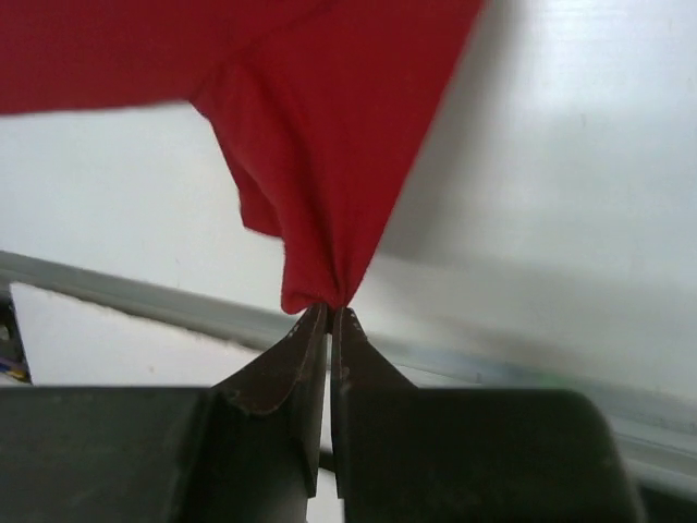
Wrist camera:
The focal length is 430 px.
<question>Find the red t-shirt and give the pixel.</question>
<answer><327, 163></answer>
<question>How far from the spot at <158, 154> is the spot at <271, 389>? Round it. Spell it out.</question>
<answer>Twenty-eight centimetres</answer>
